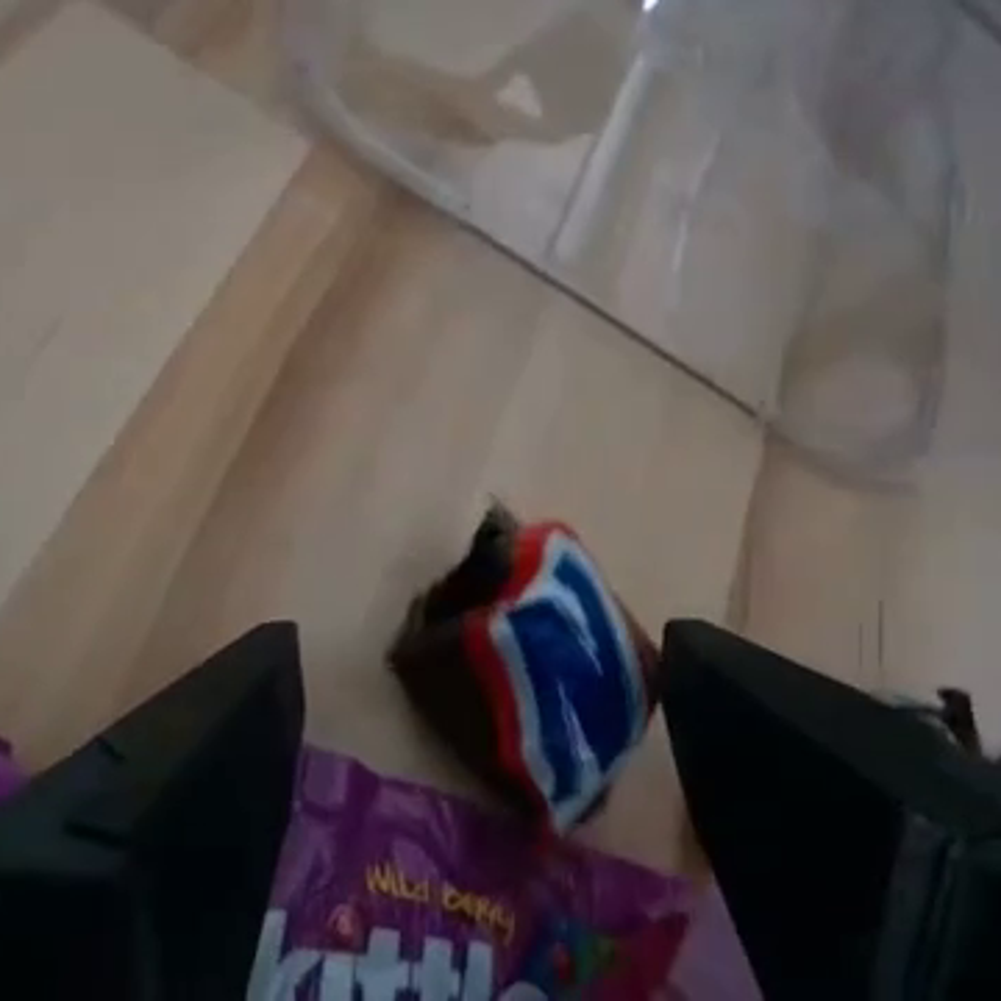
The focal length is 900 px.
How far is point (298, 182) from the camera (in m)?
0.138
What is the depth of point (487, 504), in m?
0.130
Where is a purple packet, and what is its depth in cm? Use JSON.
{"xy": [437, 905], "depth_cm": 10.2}
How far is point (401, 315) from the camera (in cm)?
13.7
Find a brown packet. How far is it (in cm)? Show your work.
Position in the image: (535, 682)
Edge pixels: (437, 581), (629, 746)
Apparent size = √((629 - 437)² + (746 - 581)²) = 253 px
Physical size ≈ 3.1 cm
Depth = focal length × physical size / apparent size = 900 × 3.1 / 253 = 11.0 cm
